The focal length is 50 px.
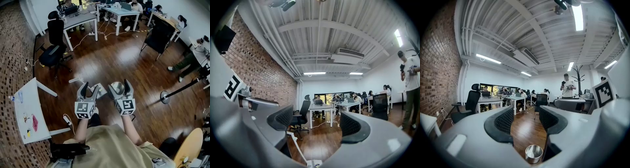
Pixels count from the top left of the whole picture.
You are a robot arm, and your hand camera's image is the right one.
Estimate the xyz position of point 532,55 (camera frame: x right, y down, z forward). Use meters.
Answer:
(0.312, -1.227, 2.106)

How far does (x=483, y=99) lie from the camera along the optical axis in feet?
4.040

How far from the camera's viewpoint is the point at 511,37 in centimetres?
138.5

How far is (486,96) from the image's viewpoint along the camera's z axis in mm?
1690

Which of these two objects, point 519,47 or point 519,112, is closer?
point 519,47

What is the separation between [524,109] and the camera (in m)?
2.462

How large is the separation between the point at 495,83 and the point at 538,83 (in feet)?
12.094

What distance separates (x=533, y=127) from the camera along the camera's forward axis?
3.885 ft

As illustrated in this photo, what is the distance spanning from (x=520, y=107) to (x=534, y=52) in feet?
10.526

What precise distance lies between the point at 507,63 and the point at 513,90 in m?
2.677

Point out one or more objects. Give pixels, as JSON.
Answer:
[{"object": "trash can", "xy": [534, 153]}]

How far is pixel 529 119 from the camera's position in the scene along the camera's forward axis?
1.607 m

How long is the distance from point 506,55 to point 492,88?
259.9 cm

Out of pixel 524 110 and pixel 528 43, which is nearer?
pixel 528 43

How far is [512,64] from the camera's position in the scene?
3.484m

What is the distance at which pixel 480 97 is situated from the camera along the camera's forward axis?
1196mm

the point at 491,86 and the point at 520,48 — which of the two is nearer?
the point at 520,48

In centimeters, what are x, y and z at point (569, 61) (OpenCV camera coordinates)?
(281.2, -134.5, 245.1)
